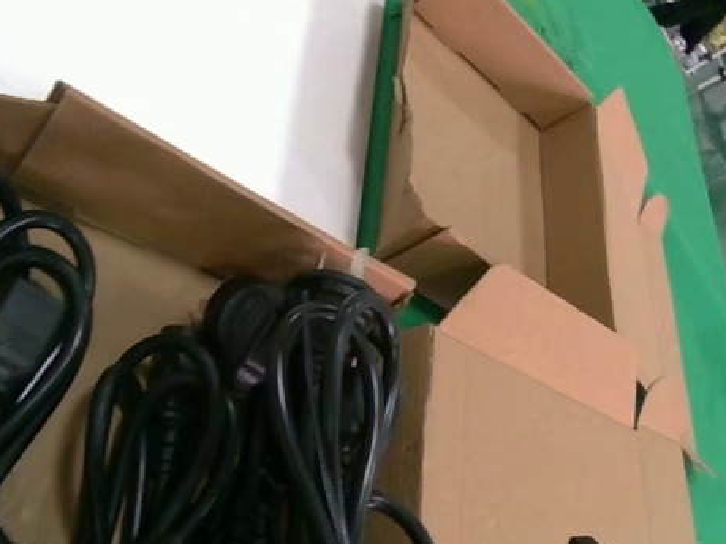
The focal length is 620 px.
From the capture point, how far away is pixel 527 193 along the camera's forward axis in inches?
20.43

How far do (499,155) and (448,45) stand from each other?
96 mm

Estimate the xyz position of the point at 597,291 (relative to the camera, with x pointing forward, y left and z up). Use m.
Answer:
(0.457, -0.169, -0.015)

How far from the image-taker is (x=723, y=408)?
0.646 metres

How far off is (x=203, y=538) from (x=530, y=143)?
44.7 cm

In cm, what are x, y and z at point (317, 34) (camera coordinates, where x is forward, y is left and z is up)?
(41.0, 3.0, 15.5)

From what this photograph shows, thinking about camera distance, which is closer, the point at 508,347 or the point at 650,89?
the point at 508,347

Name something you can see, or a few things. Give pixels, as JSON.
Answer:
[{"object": "cables", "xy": [215, 443]}]

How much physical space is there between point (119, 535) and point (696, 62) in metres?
5.050

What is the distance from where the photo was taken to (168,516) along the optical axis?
205 mm

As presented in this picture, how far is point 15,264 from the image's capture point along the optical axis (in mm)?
209

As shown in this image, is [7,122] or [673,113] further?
[673,113]

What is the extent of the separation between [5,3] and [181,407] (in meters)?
0.192

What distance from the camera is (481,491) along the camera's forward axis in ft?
0.940

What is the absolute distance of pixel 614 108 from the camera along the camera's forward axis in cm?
57.3

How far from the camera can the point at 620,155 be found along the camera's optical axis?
594 mm

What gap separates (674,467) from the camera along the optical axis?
40.2 cm

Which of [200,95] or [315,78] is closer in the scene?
[200,95]
